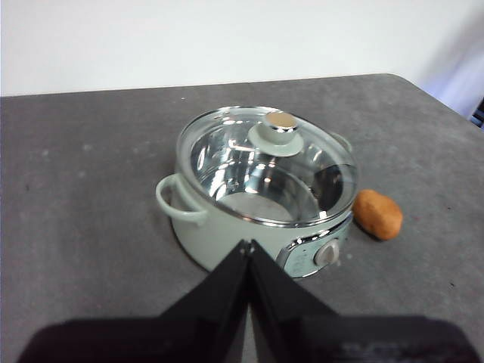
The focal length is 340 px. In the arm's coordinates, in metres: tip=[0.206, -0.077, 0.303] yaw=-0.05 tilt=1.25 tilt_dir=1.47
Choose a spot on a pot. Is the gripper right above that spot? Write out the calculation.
Pot: pixel (257, 192)
Spot straight below the gripper: below the image
Gap right in the image ≈ 0.057 m
Gap up in the image ≈ 0.351 m
Image right, in the arm's axes = (cos(yaw), sin(yaw)) = (cos(-0.05), sin(-0.05)) = (0.999, -0.050)
Image up, in the arm's axes = (-sin(yaw), cos(yaw)) = (0.050, 0.999)
Move = gap right · image right + gap up · image up = 0.057 · (0.999, -0.050) + 0.351 · (0.050, 0.999) = (0.074, 0.348) m
Target = tip + move = (0.206, -0.077) + (0.074, 0.348) = (0.280, 0.271) m
Length of the move = √(0.074² + 0.348²) = 0.356 m
Lined up (within 0.02 m)? 0.356 ≥ 0.02, so no
